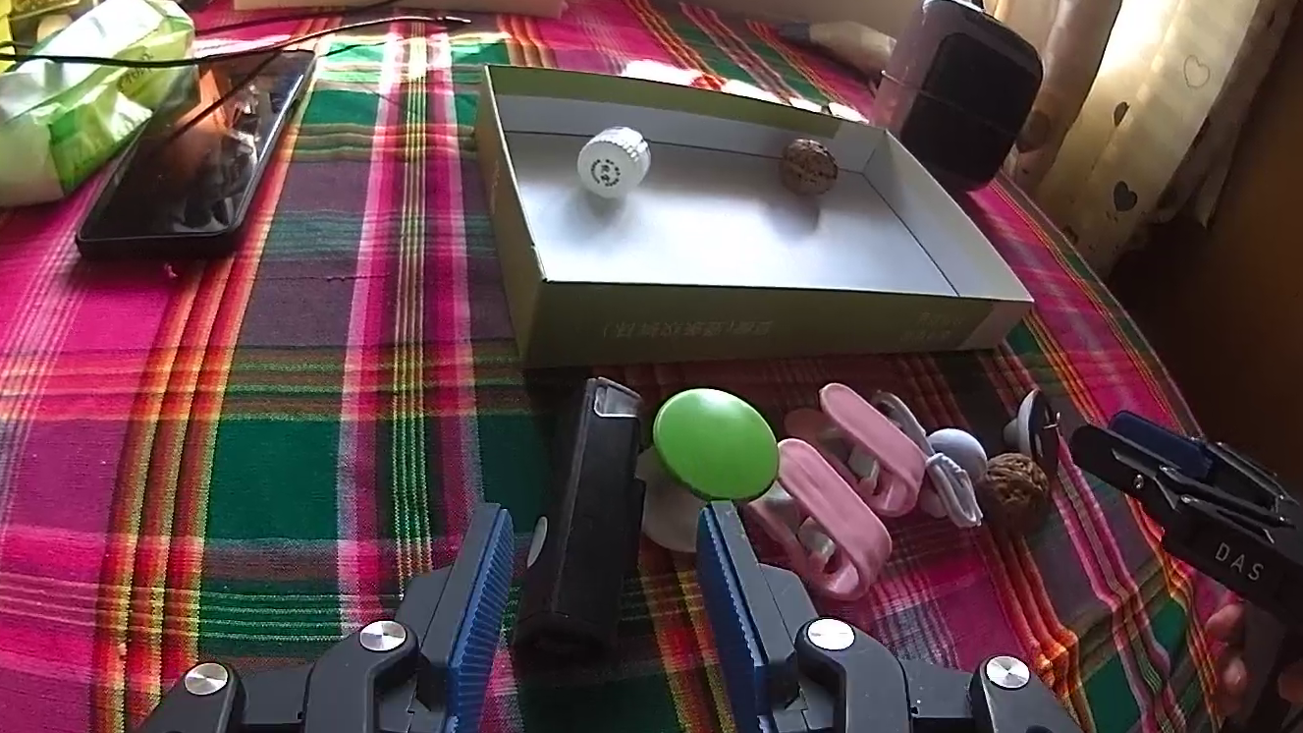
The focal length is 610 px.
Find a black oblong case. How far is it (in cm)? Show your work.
Pixel: (590, 514)
Edges: (548, 513), (638, 532)
Span in pixels = √((638 − 548)² + (532 − 513)²) = 92 px
Real span ≈ 2.1 cm
Depth = focal length × real span / span in pixels = 610 × 2.1 / 92 = 13.9 cm
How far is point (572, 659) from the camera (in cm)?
13.1
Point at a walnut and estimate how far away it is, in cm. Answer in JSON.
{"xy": [1017, 491], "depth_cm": 17.5}
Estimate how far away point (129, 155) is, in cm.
19.0
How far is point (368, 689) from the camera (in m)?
0.065
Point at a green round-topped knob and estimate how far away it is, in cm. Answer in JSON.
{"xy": [715, 445], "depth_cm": 14.5}
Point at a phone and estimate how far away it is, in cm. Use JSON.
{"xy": [197, 170], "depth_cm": 19.4}
